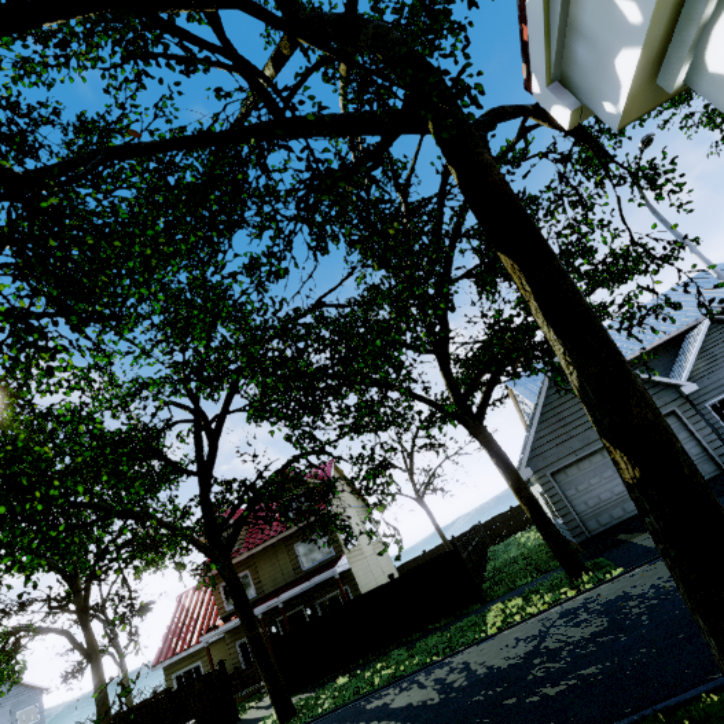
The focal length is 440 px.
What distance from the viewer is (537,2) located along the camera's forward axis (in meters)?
0.97

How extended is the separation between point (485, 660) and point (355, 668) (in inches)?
316

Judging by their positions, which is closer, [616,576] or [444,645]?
[616,576]

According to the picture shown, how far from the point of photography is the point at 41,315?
52.9ft

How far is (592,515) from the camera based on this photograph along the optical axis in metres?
16.1

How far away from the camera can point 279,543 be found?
953 inches

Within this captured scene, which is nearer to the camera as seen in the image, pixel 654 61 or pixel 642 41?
pixel 642 41

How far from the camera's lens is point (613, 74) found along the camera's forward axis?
0.94m

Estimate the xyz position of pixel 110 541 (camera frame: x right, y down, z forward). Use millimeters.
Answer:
(-13301, 9500, 22997)

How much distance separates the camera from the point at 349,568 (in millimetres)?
22745

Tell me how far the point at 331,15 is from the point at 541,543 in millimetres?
22570

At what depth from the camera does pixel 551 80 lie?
1.11 m

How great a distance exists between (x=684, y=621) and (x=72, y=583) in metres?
29.3

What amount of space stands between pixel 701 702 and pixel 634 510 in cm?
1214

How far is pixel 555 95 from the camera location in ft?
3.61

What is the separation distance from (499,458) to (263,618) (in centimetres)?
1496

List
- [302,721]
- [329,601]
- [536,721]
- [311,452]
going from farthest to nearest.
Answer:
[329,601], [311,452], [302,721], [536,721]

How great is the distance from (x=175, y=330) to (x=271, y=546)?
13.7 meters

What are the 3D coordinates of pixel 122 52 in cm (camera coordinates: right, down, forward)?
(-341, -440, 619)

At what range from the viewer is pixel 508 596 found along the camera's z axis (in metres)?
15.1

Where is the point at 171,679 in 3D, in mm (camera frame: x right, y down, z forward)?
(-10816, 17928, 24683)

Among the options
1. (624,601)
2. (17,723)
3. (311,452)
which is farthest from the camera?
(17,723)

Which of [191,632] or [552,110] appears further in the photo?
[191,632]
